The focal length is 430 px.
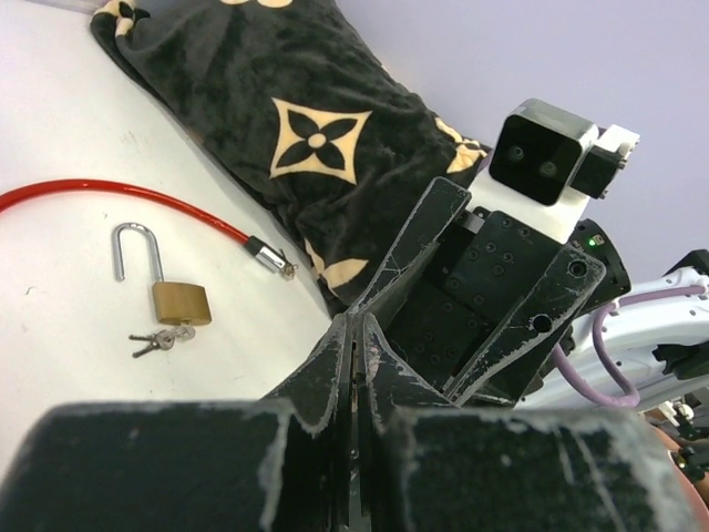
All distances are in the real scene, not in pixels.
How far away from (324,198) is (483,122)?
12.37 inches

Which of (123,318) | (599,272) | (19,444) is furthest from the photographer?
(123,318)

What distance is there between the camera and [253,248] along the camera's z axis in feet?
1.948

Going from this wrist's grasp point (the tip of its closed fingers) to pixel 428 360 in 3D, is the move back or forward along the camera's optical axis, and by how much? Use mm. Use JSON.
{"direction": "forward", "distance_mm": 68}

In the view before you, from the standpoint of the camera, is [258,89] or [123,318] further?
[258,89]

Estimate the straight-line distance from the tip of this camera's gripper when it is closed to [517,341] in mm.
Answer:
74

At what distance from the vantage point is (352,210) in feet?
1.966

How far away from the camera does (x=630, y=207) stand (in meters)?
0.671

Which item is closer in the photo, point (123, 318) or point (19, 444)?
point (19, 444)

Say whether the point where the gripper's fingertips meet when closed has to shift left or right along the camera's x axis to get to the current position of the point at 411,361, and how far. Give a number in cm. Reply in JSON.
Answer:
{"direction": "right", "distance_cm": 2.8}

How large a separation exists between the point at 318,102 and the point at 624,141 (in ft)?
1.511

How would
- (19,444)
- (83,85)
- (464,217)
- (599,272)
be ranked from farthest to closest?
1. (83,85)
2. (19,444)
3. (464,217)
4. (599,272)

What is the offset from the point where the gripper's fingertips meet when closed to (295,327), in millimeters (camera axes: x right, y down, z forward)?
(-87, 65, 436)

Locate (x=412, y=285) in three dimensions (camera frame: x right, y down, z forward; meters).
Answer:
(0.026, 0.010, 0.217)

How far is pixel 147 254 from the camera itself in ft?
1.581

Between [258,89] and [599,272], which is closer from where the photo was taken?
[599,272]

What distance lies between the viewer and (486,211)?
0.228m

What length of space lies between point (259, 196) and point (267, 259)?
0.440 ft

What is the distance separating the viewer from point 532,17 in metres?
0.644

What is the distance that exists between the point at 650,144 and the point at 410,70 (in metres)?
0.393

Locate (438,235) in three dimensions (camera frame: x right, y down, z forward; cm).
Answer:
(3.7, -1.4, 20.7)

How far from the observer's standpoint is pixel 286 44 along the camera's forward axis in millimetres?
592

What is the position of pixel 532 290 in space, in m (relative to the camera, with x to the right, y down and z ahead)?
(0.076, 0.011, 0.193)

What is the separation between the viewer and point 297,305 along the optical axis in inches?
24.22

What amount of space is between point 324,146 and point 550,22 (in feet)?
1.279

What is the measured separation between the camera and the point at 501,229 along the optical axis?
21.7cm

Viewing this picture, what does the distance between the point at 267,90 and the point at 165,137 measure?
0.540ft
